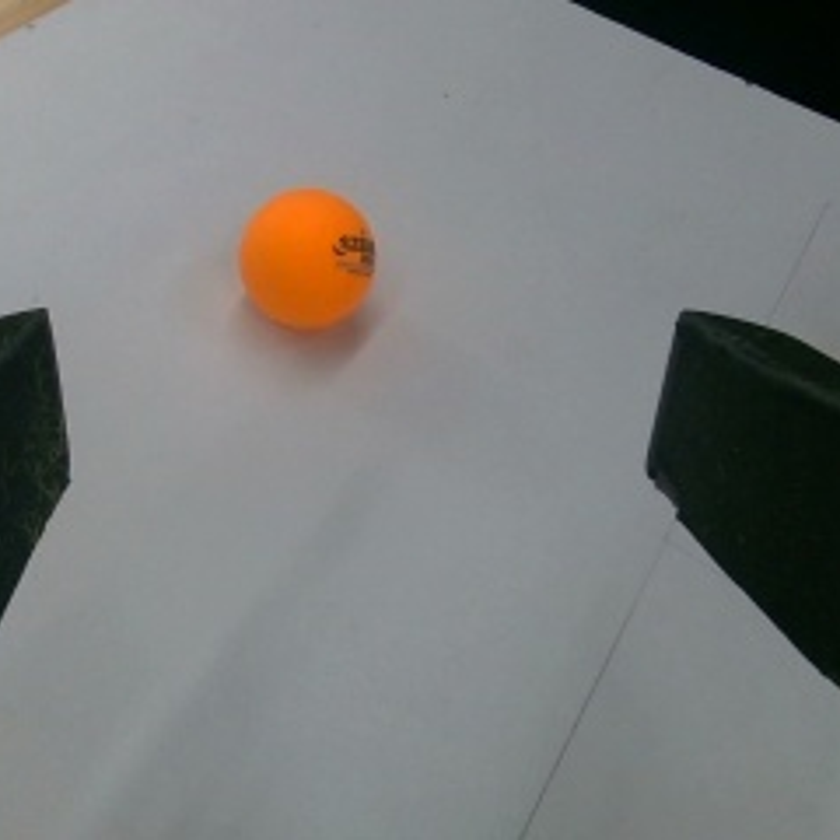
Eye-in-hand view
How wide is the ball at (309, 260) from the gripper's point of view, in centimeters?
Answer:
I'd put it at 3.8 cm.
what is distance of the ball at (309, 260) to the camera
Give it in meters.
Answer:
0.204 m, roughly.
